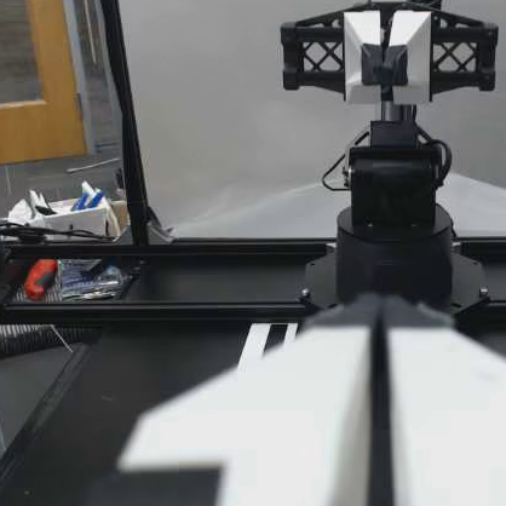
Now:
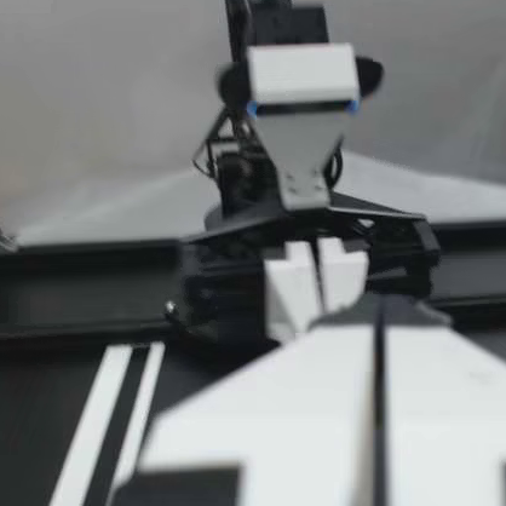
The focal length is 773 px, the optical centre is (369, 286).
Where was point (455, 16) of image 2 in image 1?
out of view
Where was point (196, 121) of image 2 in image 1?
[327, 140]
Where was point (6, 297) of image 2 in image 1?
[165, 279]
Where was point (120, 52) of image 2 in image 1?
[267, 78]
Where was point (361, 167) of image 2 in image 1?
[468, 186]
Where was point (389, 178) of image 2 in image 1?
[493, 197]
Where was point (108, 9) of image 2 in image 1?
[260, 41]
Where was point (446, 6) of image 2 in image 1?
out of view
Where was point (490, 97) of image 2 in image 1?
out of view
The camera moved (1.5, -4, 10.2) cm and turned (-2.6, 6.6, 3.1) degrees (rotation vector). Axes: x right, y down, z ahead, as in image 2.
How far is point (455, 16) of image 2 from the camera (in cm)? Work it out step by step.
In image 1: out of view, so can't triangulate
Depth by eye ≈ 82.9 cm
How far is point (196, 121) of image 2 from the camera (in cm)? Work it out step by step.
In image 1: (327, 140)
Lens distortion: small
Without the rotation = (327, 140) rotated by (2.6, -6.6, -3.1) degrees = (227, 106)
Parallax in x = 227 - 196 = 31 px
Pixels from centre = 227 - 369 = -142 px
Depth = (focal length * move right - pixels from centre * move ahead) / parallax = (773 * 1.5 - (-142) * 10.2) / 31 = (1159.5 - (-1448.4)) / 31 = 2607.9 / 31 = 84.1 cm
